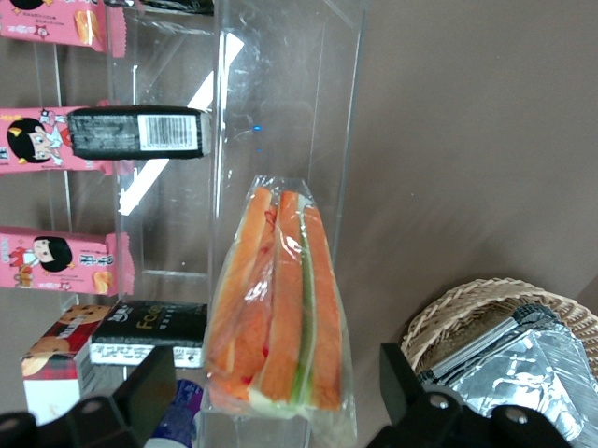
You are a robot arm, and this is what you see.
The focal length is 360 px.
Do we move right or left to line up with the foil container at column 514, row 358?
right
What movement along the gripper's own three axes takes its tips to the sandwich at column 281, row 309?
right by 0.1 cm, up by 2.1 cm and back by 1.0 cm
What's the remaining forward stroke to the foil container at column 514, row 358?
19.2 cm
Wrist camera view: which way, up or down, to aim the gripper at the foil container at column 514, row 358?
down
